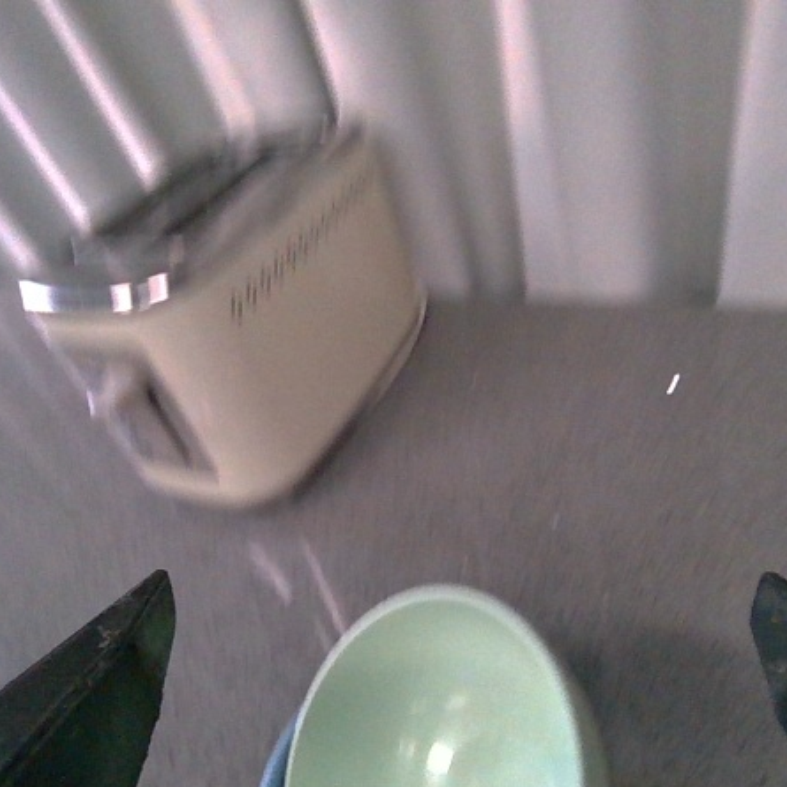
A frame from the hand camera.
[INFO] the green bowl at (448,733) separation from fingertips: 8.5 inches
